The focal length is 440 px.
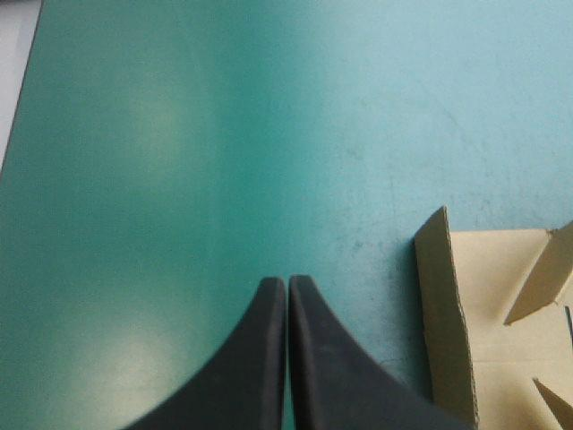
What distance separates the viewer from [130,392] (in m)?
0.34

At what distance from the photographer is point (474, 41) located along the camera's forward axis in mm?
411

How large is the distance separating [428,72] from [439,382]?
261 mm

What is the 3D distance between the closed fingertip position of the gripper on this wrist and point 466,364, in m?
0.19

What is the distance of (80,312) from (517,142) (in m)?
0.39

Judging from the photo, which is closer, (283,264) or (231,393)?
(231,393)

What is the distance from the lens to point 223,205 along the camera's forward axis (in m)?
0.38

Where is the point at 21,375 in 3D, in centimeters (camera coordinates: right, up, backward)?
(-20.5, -14.4, -35.0)

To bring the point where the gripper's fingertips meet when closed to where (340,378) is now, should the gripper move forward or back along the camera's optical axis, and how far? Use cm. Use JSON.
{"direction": "back", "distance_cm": 4.9}

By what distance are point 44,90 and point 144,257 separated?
196 mm

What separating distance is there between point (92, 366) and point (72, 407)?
0.03m

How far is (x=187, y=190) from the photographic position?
1.274 ft

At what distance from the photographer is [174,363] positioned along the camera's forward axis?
0.35 meters

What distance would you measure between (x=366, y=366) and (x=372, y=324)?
284mm

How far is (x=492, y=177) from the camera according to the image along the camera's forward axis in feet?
1.22

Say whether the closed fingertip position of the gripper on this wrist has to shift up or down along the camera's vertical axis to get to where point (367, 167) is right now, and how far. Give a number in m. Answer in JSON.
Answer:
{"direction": "up", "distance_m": 0.053}

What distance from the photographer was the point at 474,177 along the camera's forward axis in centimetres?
37.2

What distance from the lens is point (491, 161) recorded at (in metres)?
0.38

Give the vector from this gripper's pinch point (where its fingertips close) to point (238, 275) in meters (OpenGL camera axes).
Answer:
(-0.038, -0.036, -0.243)

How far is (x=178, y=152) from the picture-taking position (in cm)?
40.0

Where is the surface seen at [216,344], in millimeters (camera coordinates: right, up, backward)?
(-52, -119, -348)

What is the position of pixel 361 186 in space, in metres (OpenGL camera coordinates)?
(0.067, 0.005, -0.378)

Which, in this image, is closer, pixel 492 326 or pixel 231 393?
pixel 231 393

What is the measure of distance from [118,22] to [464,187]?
1.193 feet

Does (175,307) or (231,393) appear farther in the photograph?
(175,307)
